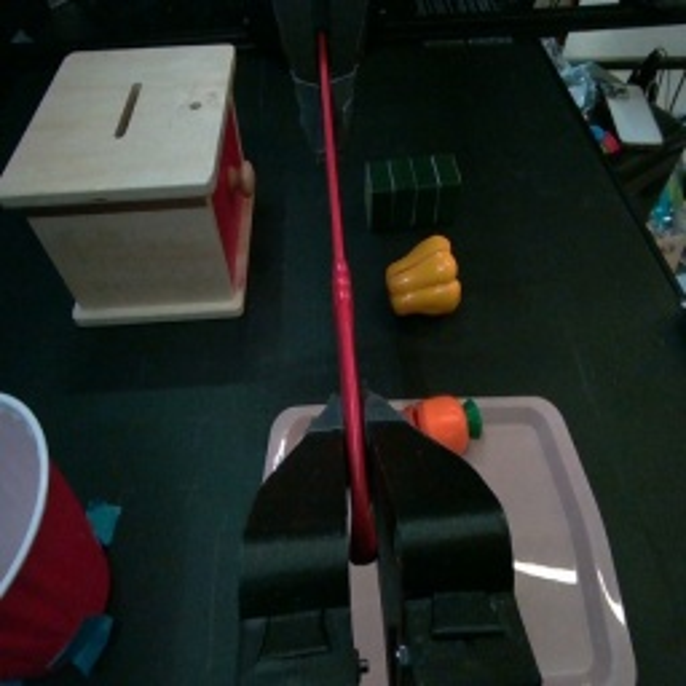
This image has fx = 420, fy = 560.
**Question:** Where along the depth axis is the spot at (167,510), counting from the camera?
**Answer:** Roughly 28.7 centimetres from the viewpoint.

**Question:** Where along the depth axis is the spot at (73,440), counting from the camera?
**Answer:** Roughly 31.2 centimetres from the viewpoint.

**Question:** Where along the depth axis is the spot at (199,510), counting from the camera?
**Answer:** Roughly 28.7 centimetres from the viewpoint.

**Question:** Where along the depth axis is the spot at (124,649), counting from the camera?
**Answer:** Roughly 24.8 centimetres from the viewpoint.

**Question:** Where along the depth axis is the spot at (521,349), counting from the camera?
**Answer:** Roughly 34.8 centimetres from the viewpoint.

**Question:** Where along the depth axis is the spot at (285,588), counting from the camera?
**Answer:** Roughly 7.1 centimetres from the viewpoint.

